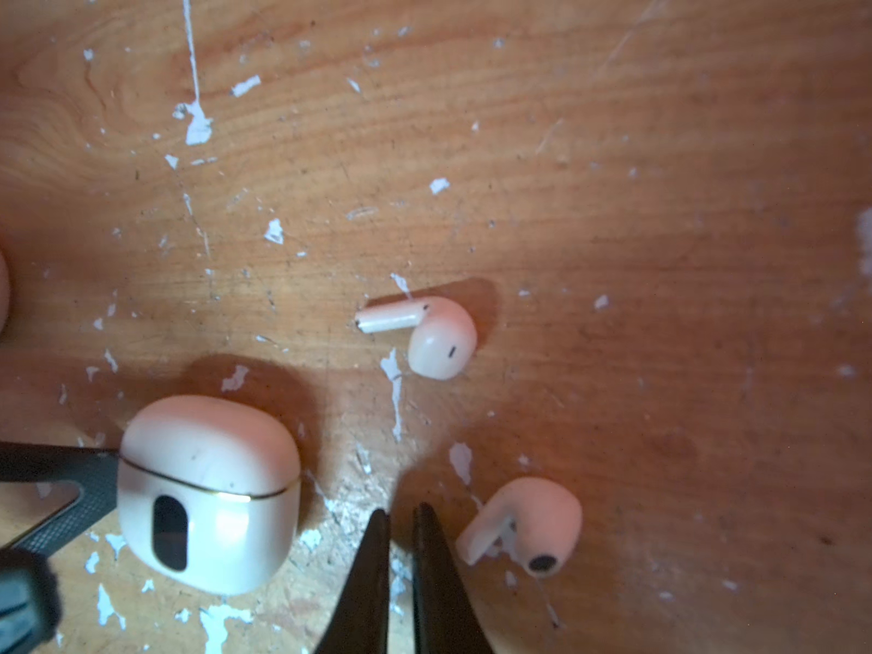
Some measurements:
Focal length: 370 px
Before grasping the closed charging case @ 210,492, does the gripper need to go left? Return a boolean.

True

